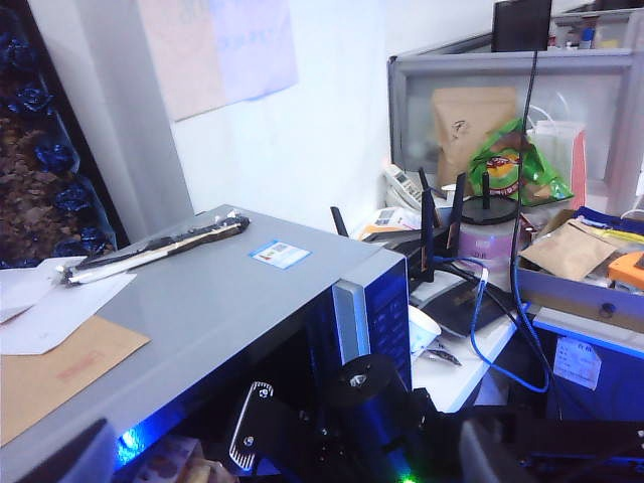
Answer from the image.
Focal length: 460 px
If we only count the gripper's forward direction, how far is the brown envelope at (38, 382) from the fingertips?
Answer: 20.0 centimeters.
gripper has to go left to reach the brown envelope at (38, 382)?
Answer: Yep.
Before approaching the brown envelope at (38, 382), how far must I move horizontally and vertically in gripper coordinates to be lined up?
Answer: Left 22.7 centimeters, then down 19.7 centimeters.
